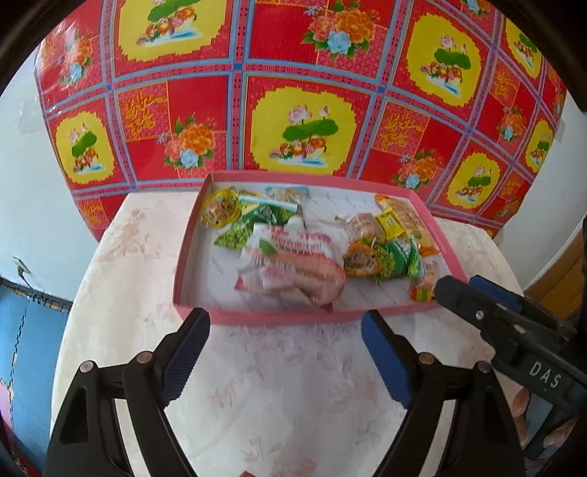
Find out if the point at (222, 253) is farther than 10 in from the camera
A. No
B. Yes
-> A
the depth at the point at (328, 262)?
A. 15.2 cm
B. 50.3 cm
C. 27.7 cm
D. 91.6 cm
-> A
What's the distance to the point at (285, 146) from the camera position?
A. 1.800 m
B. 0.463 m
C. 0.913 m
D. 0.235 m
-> D
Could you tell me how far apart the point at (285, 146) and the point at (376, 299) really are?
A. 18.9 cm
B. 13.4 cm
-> A
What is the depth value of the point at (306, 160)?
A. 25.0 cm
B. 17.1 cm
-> A
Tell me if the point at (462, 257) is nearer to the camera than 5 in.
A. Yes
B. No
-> B
